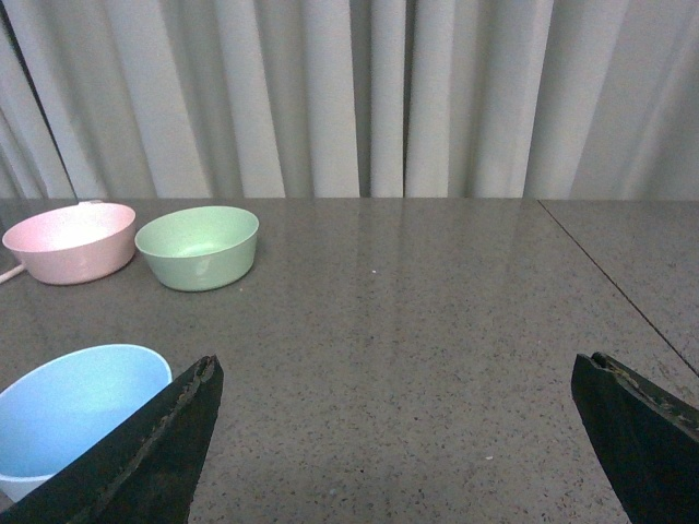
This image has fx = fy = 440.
What gripper opening do I need for the green bowl at pixel x=194, y=259?
a. 1009 mm
b. 108 mm
c. 480 mm
d. 228 mm
Answer: b
If I'm looking through this camera, how far away is the round pink bowl at pixel x=79, y=231?
a. 485 mm
b. 276 mm
Answer: a
